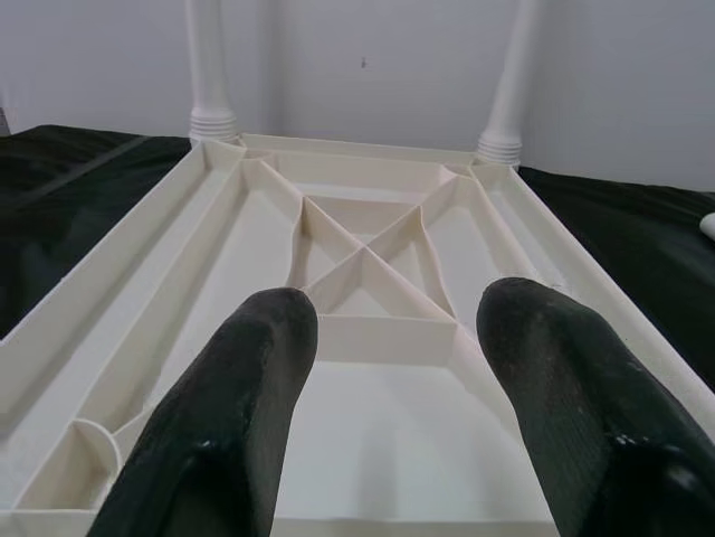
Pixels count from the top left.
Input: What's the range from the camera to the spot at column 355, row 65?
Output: 23.0in
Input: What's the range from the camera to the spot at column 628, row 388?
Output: 2.4in
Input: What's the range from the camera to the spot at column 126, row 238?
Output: 12.4in
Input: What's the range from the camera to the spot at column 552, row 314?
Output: 3.1in
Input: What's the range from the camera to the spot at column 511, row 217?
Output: 17.4in
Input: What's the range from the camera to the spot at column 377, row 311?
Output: 11.7in
